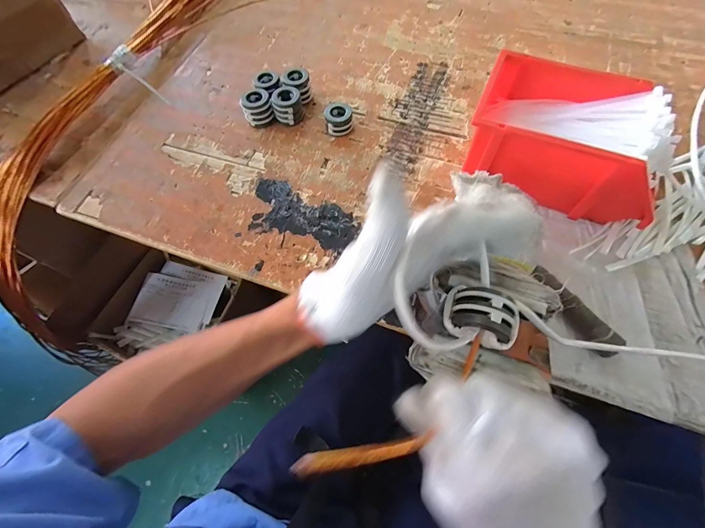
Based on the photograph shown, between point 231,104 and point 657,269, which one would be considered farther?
point 231,104

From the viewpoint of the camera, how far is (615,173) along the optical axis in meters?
0.369

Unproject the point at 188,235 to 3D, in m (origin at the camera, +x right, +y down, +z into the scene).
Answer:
(-0.240, -0.041, 0.474)

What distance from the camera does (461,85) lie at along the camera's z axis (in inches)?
23.38

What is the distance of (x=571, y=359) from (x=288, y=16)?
2.739ft

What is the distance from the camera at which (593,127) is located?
42.1cm

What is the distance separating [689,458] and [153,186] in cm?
109.5

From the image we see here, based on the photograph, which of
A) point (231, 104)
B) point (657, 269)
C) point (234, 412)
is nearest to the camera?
point (657, 269)

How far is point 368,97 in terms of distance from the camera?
1.937 feet

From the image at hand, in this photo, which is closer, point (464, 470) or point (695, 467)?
point (464, 470)

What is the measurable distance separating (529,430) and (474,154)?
0.351 metres

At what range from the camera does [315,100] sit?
0.586 m

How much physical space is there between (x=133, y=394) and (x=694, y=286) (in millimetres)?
632

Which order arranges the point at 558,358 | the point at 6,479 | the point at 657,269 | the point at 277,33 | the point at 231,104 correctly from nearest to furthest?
the point at 6,479 → the point at 558,358 → the point at 657,269 → the point at 231,104 → the point at 277,33

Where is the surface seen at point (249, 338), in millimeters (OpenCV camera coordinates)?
(-80, 58, 253)

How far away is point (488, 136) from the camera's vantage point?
0.403 meters

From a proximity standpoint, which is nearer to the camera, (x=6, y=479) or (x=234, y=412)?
(x=6, y=479)

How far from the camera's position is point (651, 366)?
1.228 ft

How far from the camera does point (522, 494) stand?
0.170 metres

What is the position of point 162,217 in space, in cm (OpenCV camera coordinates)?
(-29.2, -7.2, 49.7)

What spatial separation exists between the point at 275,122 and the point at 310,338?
0.450 metres

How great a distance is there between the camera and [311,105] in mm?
581

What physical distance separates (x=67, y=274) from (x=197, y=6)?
2.306ft
